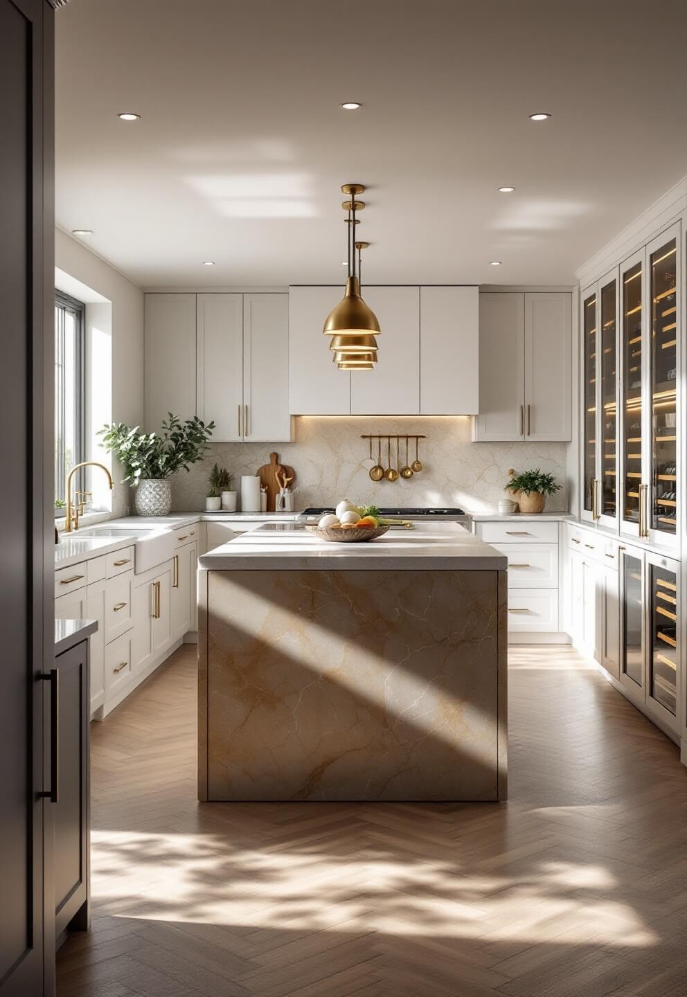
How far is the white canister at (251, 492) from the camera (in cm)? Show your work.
Edge pixels: (250, 475), (250, 512)
True size ≈ 28.2 cm
Apparent size = 512 − 475 = 37 px
Focal length ≈ 920 px
Distance from the camera = focal length × true size ÷ apparent size = 920 × 28.2 ÷ 37 = 701.2 cm
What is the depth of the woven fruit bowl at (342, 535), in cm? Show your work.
Edge pixels: (307, 529), (388, 528)
True size ≈ 35.6 cm
Apparent size = √((388 − 307)² + (529 − 528)²) = 81 px
Distance from the camera = focal length × true size ÷ apparent size = 920 × 35.6 ÷ 81 = 404.3 cm
